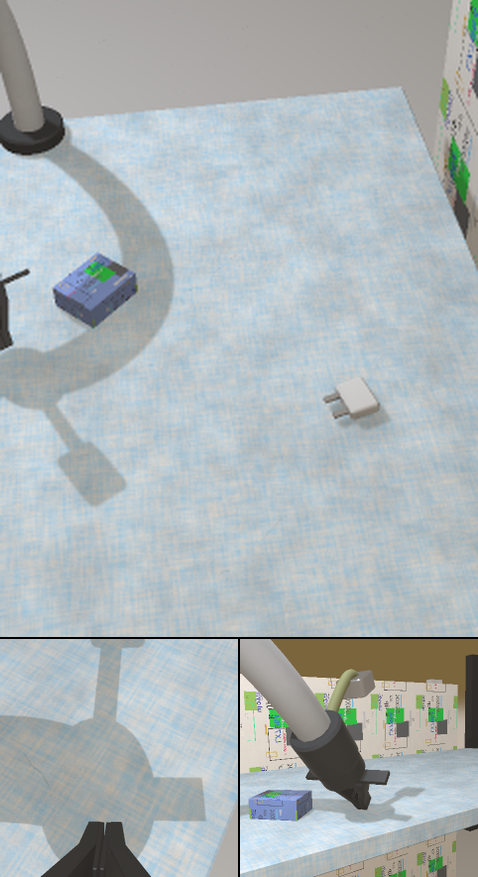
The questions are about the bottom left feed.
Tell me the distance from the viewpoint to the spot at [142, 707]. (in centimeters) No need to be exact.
About 20cm
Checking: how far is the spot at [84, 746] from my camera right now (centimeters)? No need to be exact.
About 19cm
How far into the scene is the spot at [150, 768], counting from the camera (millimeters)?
About 182mm
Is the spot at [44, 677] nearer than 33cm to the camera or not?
Yep
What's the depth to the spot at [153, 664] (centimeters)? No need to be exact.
About 22cm
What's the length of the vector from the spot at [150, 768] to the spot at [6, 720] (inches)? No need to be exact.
About 4in
